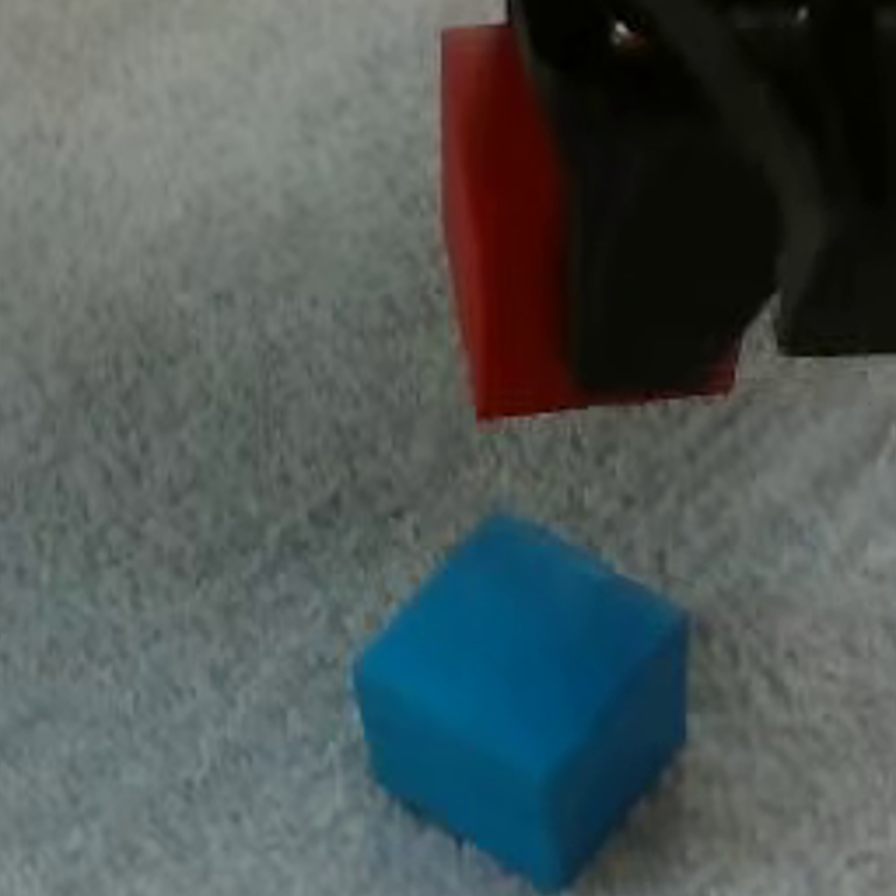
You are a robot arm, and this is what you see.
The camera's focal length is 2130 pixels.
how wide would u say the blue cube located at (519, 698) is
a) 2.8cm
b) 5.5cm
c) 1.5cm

b

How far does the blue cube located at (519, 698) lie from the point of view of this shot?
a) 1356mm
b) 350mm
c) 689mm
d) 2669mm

b

